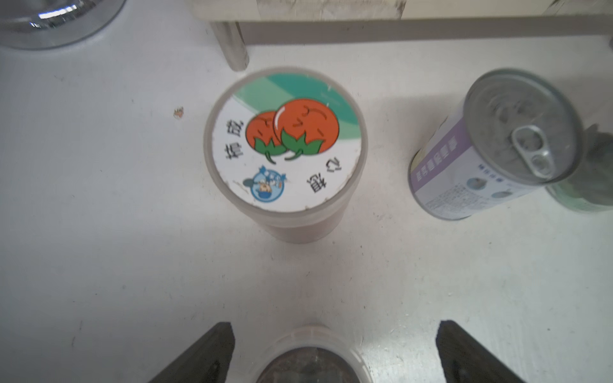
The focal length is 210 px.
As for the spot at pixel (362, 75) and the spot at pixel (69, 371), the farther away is the spot at pixel (362, 75).
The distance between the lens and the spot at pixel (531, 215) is twenty centimetres.
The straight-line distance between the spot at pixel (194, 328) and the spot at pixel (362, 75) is twenty-seven centimetres.
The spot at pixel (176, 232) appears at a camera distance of eighteen centimetres.
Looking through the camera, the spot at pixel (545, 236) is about twenty centimetres away.
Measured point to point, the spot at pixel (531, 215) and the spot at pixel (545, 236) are two centimetres apart.
